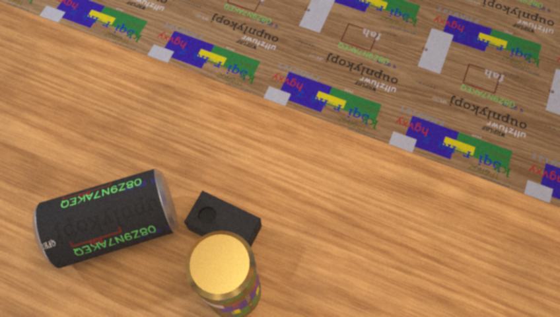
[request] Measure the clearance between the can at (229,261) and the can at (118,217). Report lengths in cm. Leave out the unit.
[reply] 5
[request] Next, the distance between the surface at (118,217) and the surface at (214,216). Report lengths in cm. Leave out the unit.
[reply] 9
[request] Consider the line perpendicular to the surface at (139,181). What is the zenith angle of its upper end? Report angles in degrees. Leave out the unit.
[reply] 28
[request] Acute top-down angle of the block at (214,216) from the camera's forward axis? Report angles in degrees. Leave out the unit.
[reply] 63
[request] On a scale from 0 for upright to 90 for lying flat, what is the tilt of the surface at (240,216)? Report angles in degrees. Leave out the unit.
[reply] 90
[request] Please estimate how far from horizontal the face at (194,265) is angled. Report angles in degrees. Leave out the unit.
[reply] 0
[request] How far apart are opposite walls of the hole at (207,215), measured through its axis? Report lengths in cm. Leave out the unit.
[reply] 2
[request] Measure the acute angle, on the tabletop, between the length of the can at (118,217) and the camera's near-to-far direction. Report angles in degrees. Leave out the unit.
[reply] 72
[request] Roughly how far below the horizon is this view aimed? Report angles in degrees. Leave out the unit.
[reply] 67
